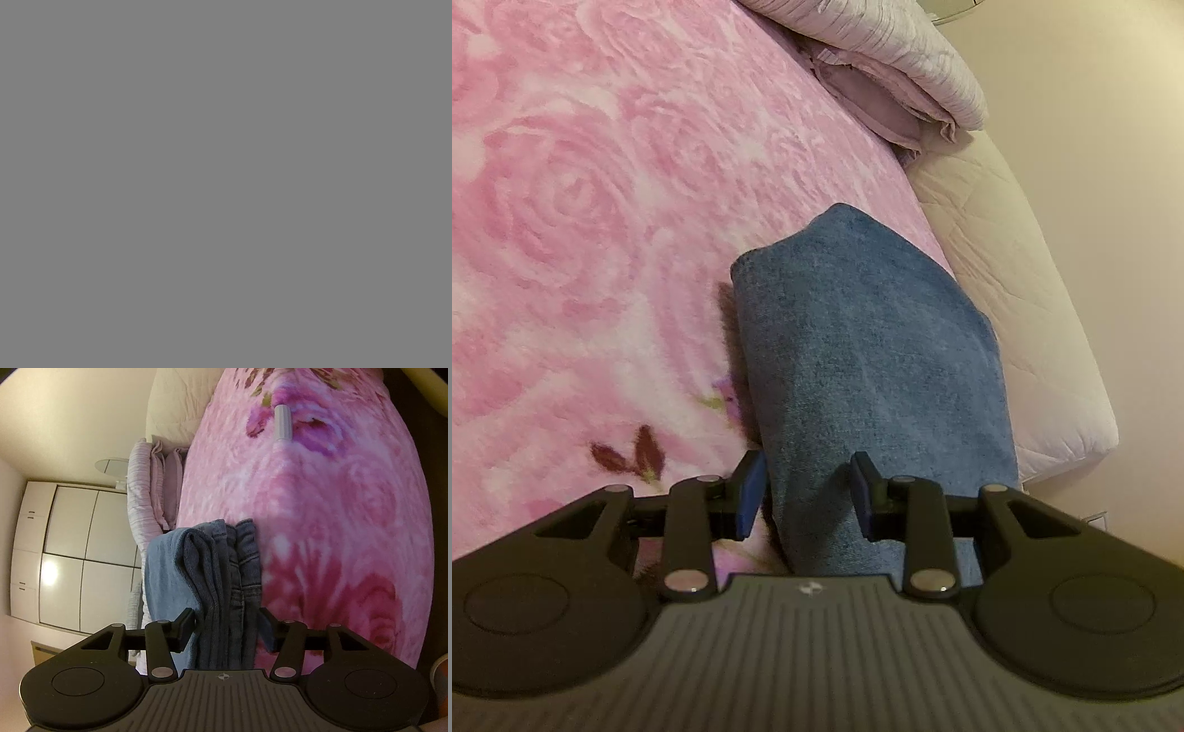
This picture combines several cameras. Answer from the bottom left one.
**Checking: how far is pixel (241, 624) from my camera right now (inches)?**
5.6

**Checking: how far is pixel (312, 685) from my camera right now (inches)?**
2.0

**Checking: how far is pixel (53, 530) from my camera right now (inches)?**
63.7

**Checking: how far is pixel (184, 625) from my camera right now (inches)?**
4.4

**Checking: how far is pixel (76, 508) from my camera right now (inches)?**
67.0

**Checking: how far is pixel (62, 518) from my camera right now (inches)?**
64.9

